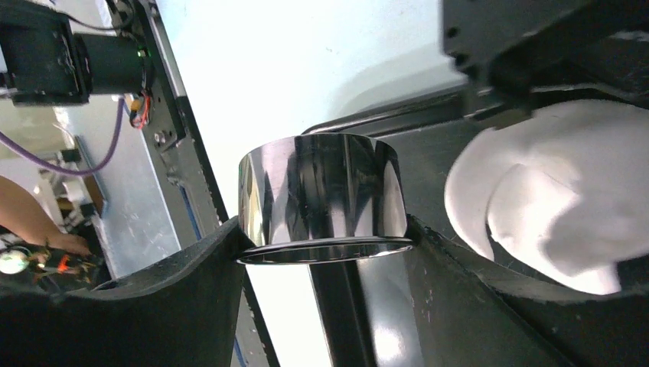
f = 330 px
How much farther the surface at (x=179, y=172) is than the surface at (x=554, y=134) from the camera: 24.8 centimetres.
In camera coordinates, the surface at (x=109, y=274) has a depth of 76.5 centimetres.
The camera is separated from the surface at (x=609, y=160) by 13.5 centimetres.
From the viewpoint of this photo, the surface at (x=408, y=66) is 18.4 centimetres away.
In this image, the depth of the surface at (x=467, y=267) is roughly 8.8 centimetres.
